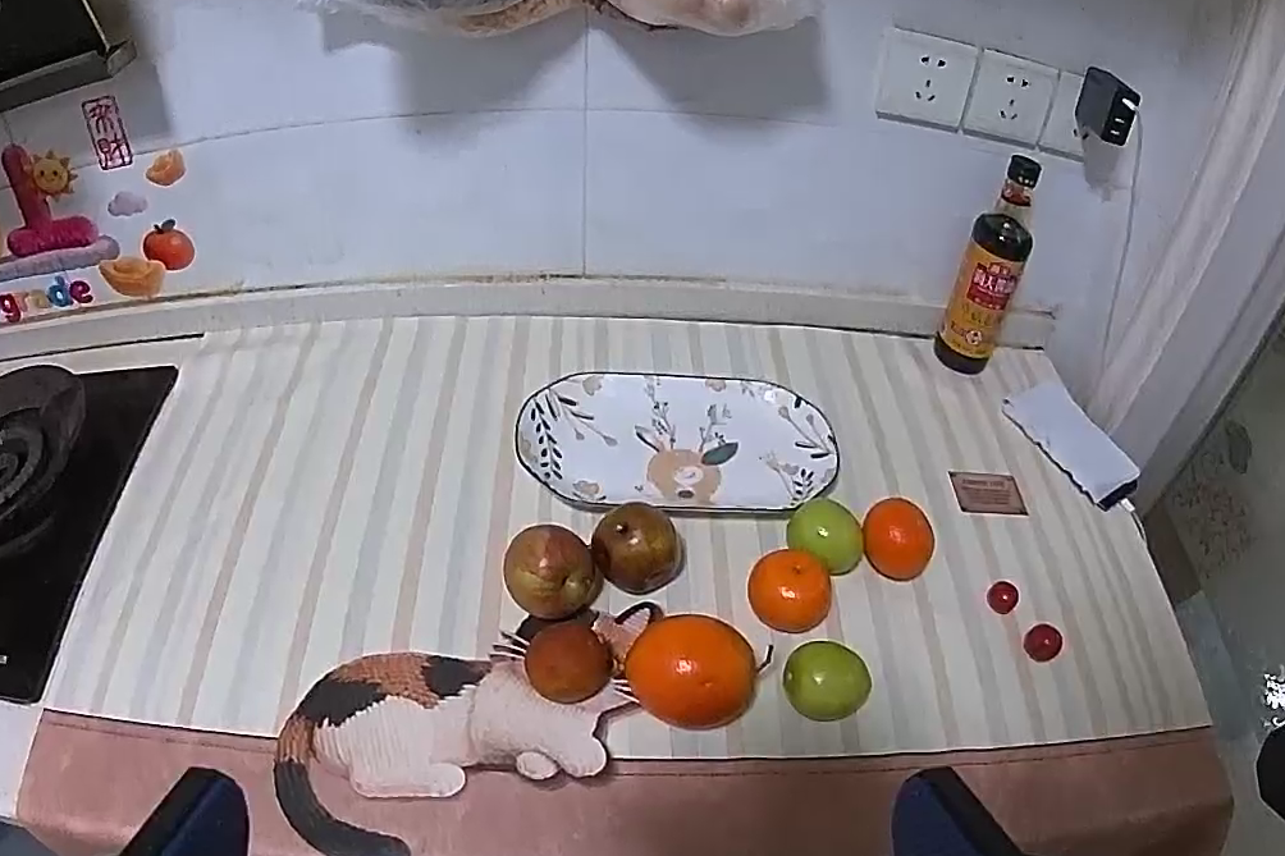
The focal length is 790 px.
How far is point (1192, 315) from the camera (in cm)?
56.9
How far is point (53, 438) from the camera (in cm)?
67.2
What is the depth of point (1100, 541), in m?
0.62
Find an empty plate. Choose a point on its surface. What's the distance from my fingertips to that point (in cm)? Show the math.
Where the fingertips would meet: pixel (563, 747), depth ≈ 13.1 cm
Empty plate: pixel (678, 439), depth ≈ 68.1 cm
Ahead = object depth − fingertip depth = 68.1 − 13.1 = 55.0 cm
Right of the fingertips ≈ 10.0 cm
Down from the fingertips ≈ -12.6 cm
Total distance = √(ahead² + right² + down²) = √(55.0² + 10.0² + (-12.6)²) = 57.3 cm
